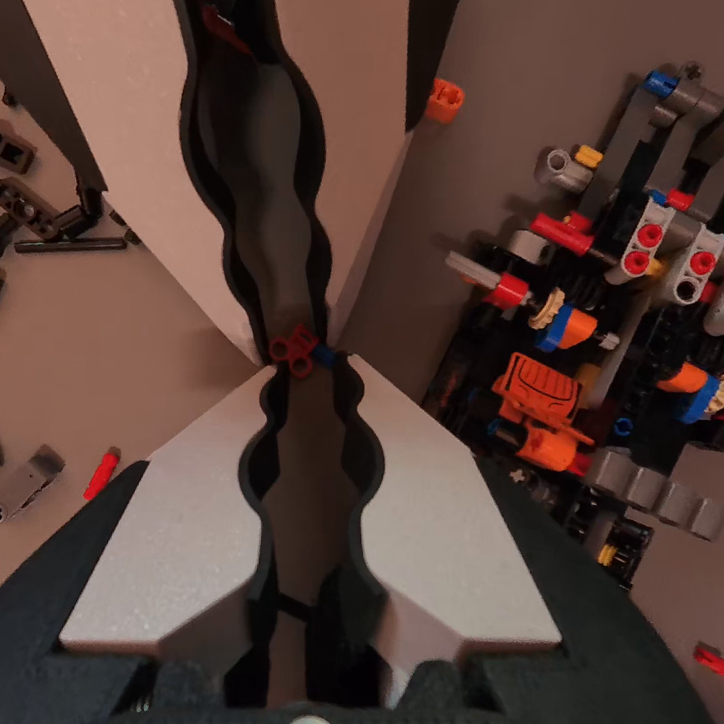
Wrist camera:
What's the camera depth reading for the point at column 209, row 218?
11.1 cm or so.
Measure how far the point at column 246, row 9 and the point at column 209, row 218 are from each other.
~8.6 cm
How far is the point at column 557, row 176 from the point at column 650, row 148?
Approximately 3.1 cm.
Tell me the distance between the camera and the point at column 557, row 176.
Depth: 17.0 cm.
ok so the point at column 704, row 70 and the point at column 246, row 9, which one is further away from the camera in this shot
I'd go with the point at column 704, row 70.
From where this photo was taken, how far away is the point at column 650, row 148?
Roughly 17.5 cm from the viewpoint.
